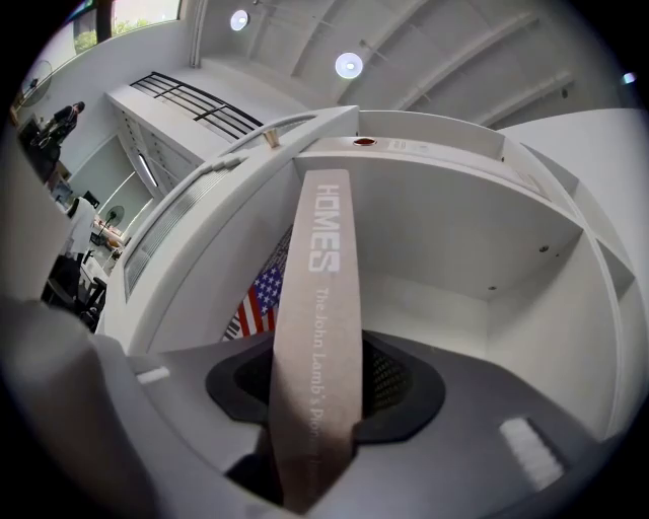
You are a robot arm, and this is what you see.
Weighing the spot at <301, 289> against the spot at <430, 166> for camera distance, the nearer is the spot at <301, 289>.
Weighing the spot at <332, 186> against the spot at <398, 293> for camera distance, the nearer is the spot at <332, 186>.
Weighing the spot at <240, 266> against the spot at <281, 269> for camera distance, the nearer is the spot at <240, 266>.
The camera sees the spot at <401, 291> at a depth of 28.8 cm.
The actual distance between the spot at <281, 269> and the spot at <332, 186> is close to 11.0 cm.
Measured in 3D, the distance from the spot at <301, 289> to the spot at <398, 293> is 26.9 cm.
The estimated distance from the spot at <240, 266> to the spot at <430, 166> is 21.5 cm.
